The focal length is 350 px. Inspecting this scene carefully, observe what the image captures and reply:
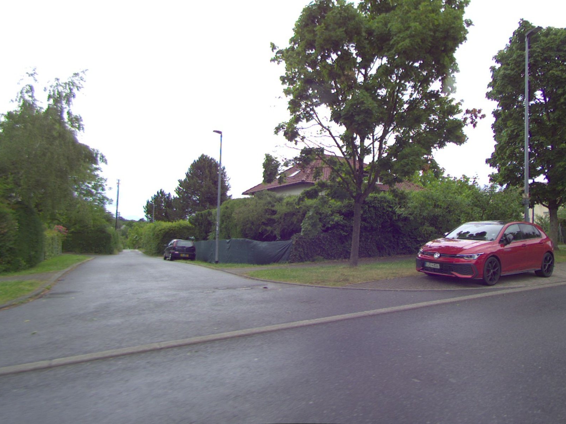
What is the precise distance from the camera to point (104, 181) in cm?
4281

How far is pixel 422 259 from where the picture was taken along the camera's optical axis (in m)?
7.90

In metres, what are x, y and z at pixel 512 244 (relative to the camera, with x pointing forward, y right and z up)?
(8.10, 5.56, -0.76)

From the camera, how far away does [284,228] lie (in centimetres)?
1698

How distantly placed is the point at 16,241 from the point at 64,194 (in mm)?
2610

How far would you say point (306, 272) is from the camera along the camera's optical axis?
32.5ft

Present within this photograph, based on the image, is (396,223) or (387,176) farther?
(396,223)

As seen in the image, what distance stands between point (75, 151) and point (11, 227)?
3.80 metres

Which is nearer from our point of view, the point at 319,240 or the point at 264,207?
the point at 319,240

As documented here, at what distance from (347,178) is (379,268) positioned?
281 cm

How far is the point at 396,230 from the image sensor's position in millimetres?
17162

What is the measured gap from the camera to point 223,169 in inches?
2098

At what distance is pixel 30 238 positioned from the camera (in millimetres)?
17748

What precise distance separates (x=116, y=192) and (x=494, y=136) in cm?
4911

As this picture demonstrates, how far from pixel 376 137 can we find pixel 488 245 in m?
4.54

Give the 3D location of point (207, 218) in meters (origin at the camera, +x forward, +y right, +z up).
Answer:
(27.40, -5.79, -0.51)

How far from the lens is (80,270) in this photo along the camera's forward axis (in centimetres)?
1121

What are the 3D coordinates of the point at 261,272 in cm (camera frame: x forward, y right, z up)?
(1028, -60, -171)

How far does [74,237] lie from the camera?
36790mm

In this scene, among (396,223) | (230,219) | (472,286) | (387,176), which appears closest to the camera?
(472,286)

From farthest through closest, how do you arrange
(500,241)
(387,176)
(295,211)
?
(295,211)
(387,176)
(500,241)

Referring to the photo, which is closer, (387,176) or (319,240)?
(387,176)

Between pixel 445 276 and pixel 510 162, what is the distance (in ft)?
37.9
